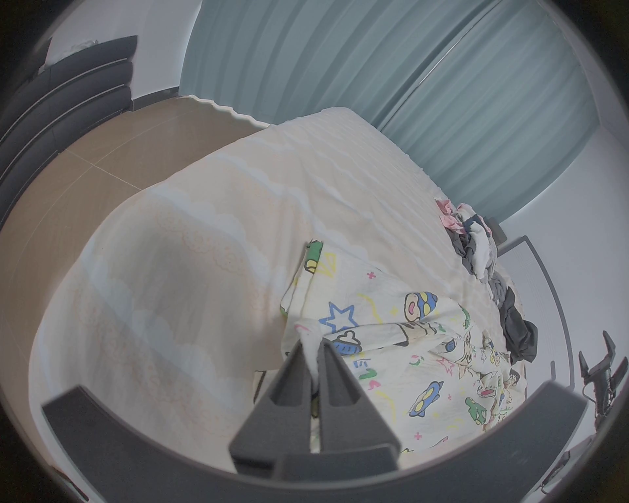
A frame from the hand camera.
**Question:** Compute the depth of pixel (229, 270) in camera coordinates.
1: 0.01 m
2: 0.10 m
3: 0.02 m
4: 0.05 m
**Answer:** 2

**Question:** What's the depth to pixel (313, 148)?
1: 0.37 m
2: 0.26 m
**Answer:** 2

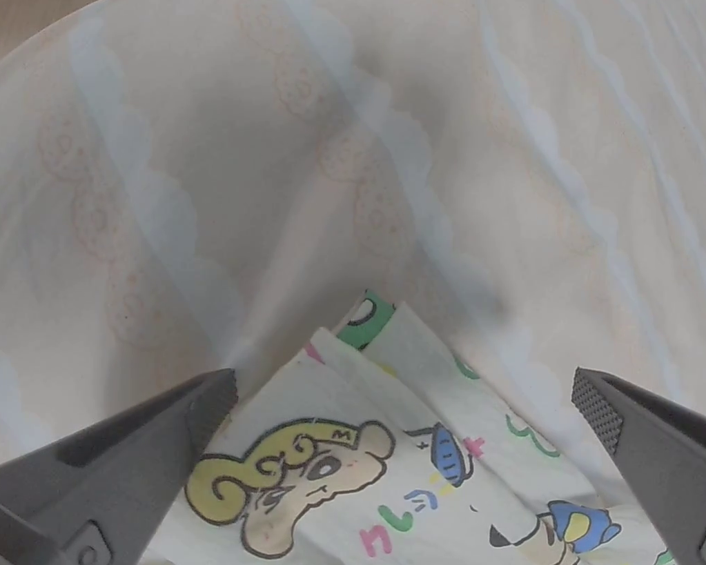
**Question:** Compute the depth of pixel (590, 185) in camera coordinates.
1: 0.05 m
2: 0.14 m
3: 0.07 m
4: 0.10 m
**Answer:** 2

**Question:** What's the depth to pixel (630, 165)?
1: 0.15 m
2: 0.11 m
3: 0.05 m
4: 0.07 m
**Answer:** 1

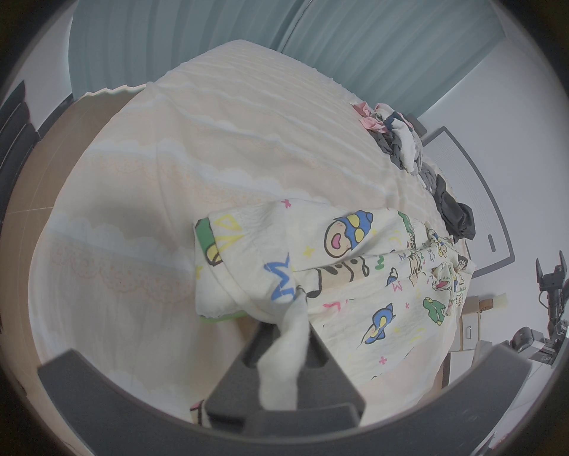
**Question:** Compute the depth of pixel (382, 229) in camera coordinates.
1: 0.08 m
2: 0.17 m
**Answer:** 2

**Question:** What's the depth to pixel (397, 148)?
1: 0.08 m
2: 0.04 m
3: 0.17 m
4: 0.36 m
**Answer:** 4

